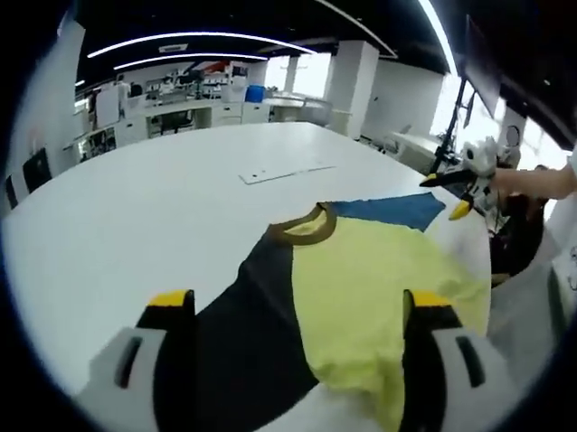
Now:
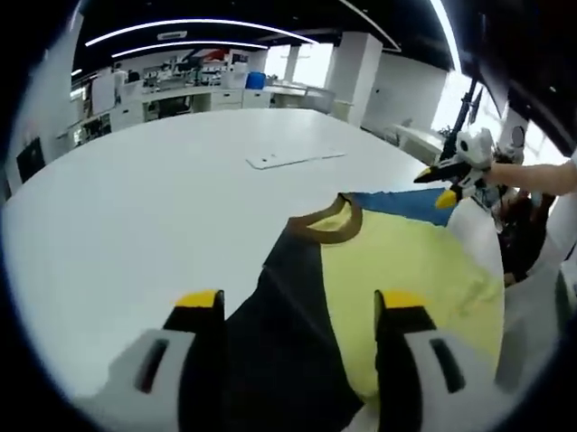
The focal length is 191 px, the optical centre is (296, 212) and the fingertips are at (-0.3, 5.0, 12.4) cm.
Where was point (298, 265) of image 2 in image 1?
[274, 263]
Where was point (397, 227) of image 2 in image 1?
[371, 231]
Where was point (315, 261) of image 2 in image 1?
[287, 260]
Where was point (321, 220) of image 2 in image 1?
[298, 225]
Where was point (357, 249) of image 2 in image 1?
[327, 250]
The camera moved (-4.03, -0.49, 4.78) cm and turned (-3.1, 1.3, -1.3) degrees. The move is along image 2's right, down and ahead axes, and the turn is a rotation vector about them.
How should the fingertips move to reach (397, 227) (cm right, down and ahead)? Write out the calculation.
Same point in image 1: (371, 231)
Lens distortion: too large to triangulate
Depth by eye ≈ 28.9 cm
Right of the camera ≈ 16.9 cm
Down from the camera ≈ 2.5 cm
Offset = (right, down, depth) - fingertips = (16.9, 2.5, 28.9) - (-0.3, 5.0, 12.4) = (17.2, -2.5, 16.5) cm
Between the fingers? no
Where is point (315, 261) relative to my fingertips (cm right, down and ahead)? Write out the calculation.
Same point in image 1: (287, 260)
Lens distortion: small
With the camera's turn undone = (287, 260) rotated by (3.1, -1.3, 1.3) degrees = (282, 249)
Shift in x = 282 - 315 = -33 px
Pixels from centre = 282 - 296 = -14 px
Depth = (focal length × move right - pixels from centre × move ahead) / shift = (191 × (-4.03) - (-14) × 4.78) / (-33) = (-769.73 - (-66.92)) / (-33) = -702.81 / (-33) = 21.3 cm
Right of the camera = (x - centre x) × depth / focal length = (315 - 296) × 21.3 / 191 = 2.1 cm
Down from the camera = (y - centre y) × depth / focal length = (261 - 212) × 21.3 / 191 = 5.5 cm
Offset = (right, down, depth) - fingertips = (2.1, 5.5, 21.3) - (-0.3, 5.0, 12.4) = (2.4, 0.5, 8.9) cm
Between the fingers? no
